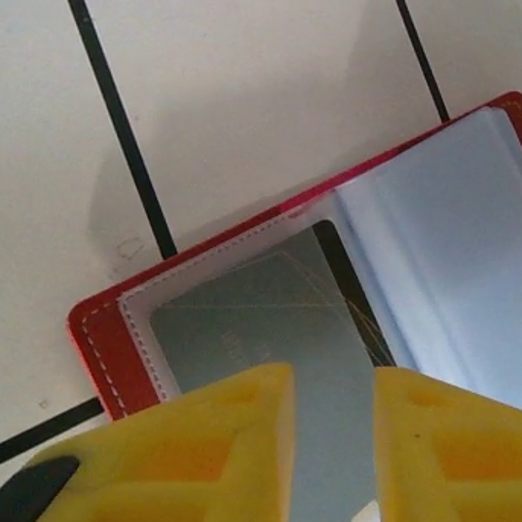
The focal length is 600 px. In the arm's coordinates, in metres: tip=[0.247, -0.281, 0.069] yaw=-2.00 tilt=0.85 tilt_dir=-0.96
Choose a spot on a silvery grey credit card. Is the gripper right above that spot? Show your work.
Silvery grey credit card: pixel (250, 318)
Spot straight below the gripper: (210, 373)
Error right in the image ~ 0.009 m
Error up in the image ~ 0.013 m
Image right, in the arm's axes = (cos(yaw), sin(yaw)) = (cos(-2.00), sin(-2.00)) = (-0.416, -0.909)
Image up, in the arm's axes = (-sin(yaw), cos(yaw)) = (0.909, -0.416)
Move = error right * image right + error up * image up = 0.009 * (-0.416, -0.909) + 0.013 * (0.909, -0.416) = (0.008, -0.014) m
Goal = tip + move = (0.247, -0.281) + (0.008, -0.014) = (0.255, -0.295) m
Distance to move = sqrt(0.008**2 + (-0.014)**2) = 0.016 m
Lined up (within 0.02 m)? 0.016 < 0.02, so yes
